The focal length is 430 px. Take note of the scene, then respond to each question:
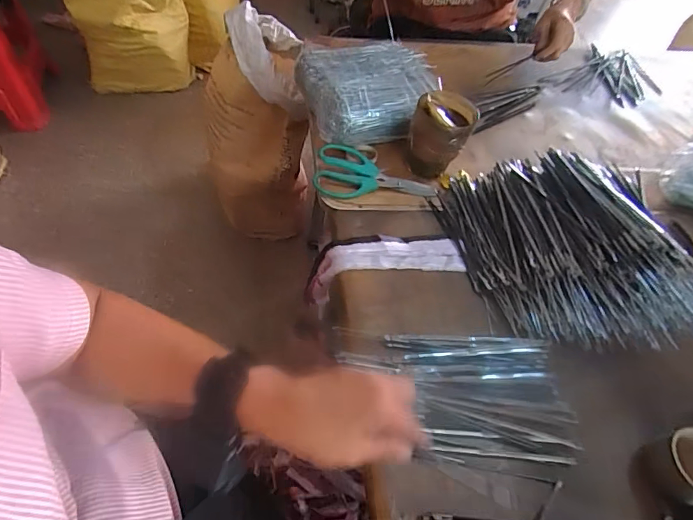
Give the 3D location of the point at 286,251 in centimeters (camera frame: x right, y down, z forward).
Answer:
(-19.4, -2.6, 133.6)

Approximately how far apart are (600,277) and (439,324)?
193mm

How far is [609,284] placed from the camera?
0.538 m

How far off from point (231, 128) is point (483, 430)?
0.932 m

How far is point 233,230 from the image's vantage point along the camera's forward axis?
134.1 cm

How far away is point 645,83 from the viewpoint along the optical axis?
994mm

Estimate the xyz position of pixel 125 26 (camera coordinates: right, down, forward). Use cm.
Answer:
(-76.8, -81.0, 138.5)

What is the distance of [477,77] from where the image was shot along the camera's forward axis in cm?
88.3

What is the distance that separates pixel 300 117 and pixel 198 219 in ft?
1.704

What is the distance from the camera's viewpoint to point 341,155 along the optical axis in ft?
2.233

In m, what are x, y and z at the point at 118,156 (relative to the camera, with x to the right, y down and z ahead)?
(-0.856, -0.388, 1.505)

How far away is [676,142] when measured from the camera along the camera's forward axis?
0.916 m

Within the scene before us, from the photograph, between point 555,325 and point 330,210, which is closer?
point 555,325

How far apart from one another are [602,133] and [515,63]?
214 mm

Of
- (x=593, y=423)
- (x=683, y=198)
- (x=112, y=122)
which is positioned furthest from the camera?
(x=112, y=122)

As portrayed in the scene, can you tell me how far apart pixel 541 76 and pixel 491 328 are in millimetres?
636

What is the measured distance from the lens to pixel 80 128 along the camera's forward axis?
158.7 centimetres

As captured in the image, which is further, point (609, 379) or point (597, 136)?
point (597, 136)

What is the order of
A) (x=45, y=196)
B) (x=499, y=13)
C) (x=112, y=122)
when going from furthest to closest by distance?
(x=112, y=122), (x=45, y=196), (x=499, y=13)

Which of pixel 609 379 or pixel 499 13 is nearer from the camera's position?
pixel 609 379

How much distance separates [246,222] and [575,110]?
0.895 meters

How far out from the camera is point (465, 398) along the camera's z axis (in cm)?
47.8

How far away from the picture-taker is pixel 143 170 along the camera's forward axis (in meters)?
1.467
